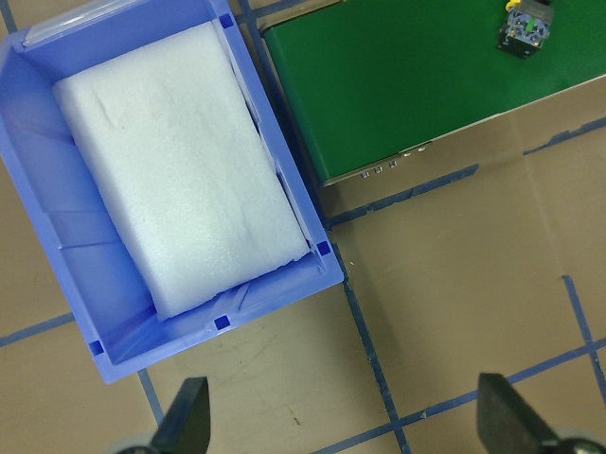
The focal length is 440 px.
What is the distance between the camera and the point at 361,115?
1.322 ft

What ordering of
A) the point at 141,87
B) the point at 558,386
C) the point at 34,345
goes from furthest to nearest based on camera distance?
the point at 558,386 → the point at 34,345 → the point at 141,87

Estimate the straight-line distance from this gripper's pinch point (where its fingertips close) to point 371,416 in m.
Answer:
0.36

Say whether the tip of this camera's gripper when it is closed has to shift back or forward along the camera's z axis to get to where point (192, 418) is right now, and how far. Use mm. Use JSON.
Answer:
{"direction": "back", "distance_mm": 35}

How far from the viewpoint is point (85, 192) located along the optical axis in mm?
406

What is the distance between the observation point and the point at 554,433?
0.370 feet

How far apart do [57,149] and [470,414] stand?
0.50 m

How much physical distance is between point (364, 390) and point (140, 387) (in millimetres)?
242

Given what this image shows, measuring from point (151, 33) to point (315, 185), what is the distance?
220 mm

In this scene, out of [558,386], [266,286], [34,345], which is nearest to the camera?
[266,286]

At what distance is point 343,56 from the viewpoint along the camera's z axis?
15.82 inches

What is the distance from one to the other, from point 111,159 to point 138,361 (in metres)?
0.20

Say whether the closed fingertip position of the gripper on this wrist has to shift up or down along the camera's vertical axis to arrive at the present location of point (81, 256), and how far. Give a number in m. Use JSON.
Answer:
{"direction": "up", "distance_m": 0.034}

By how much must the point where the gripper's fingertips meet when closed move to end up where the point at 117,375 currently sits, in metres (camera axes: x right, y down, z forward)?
(-0.154, 0.053, 0.168)

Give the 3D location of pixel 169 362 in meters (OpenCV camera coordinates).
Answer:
(-0.148, 0.147, 0.470)

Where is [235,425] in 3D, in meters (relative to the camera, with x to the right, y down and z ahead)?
(-0.078, 0.216, 0.475)

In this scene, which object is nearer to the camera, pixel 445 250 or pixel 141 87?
pixel 141 87

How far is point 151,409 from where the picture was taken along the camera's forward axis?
470 millimetres

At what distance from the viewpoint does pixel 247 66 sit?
1.149ft

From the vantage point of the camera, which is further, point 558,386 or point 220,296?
point 558,386

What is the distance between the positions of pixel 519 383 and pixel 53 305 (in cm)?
51.7

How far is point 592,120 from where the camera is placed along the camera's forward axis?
0.49 meters

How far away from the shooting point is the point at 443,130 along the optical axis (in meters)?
0.41

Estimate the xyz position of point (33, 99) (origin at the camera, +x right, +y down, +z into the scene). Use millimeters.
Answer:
(-242, -112, 387)

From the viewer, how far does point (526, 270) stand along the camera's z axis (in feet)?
1.61

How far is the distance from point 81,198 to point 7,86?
10.5cm

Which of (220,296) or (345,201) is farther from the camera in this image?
(345,201)
